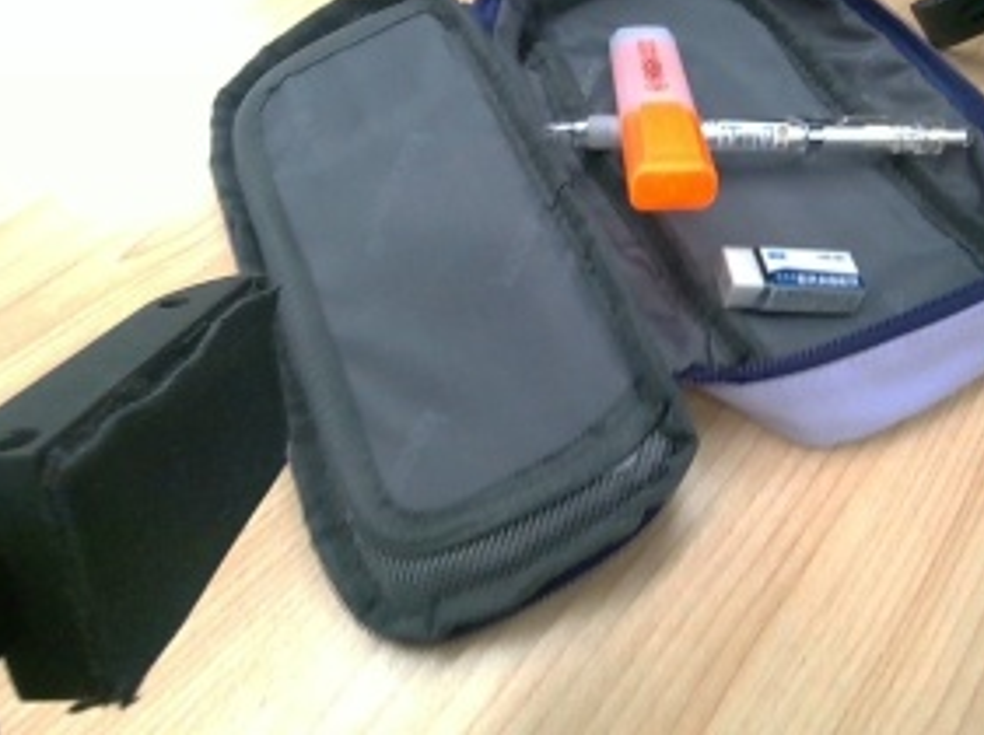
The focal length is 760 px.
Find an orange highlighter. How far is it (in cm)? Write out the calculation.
Position in the image: (663, 148)
Endpoints: (622, 124), (694, 114)
Size in pixels = sqrt((694 - 622)^2 + (124 - 114)^2) = 73 px
Actual size ≈ 2.2 cm
Distance = focal length * actual size / size in pixels = 760 * 2.2 / 73 = 22.9 cm
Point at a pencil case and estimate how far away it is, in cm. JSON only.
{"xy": [506, 320], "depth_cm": 21.4}
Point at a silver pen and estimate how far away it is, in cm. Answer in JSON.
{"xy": [737, 134], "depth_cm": 26.0}
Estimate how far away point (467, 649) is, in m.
0.193
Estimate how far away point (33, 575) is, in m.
0.061
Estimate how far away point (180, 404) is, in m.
0.074
